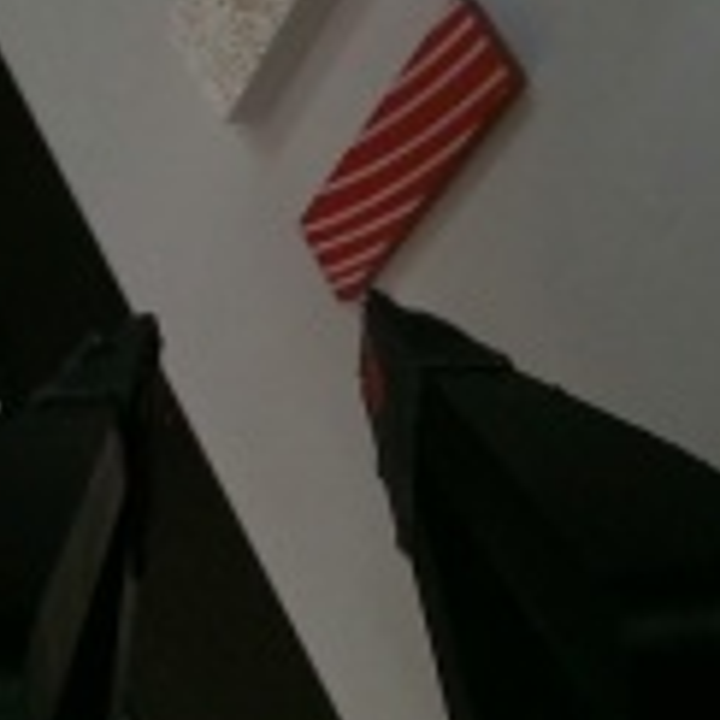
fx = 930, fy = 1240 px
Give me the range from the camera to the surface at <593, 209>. Around 0.255 metres.
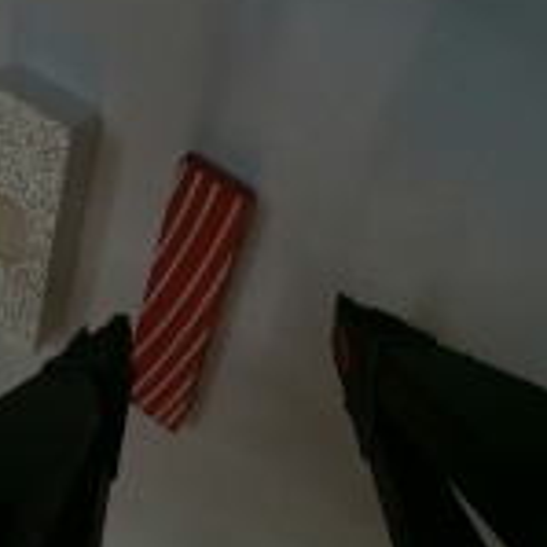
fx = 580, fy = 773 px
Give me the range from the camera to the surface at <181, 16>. Around 0.185 metres.
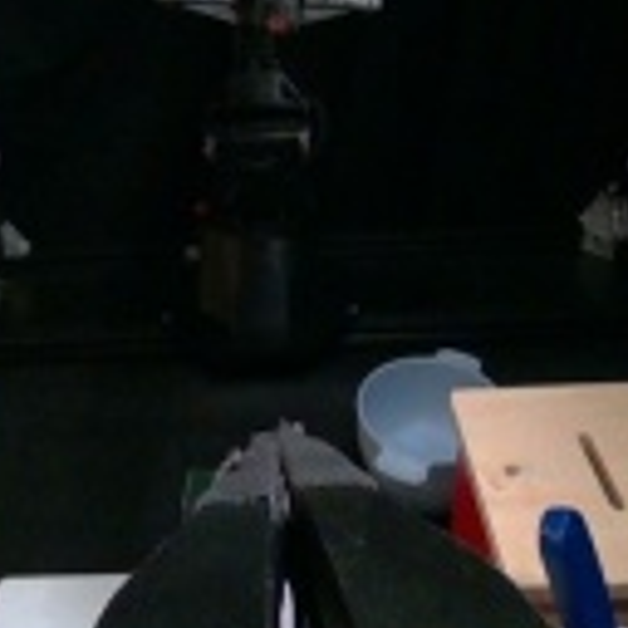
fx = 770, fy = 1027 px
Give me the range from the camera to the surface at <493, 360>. Around 0.710 metres.
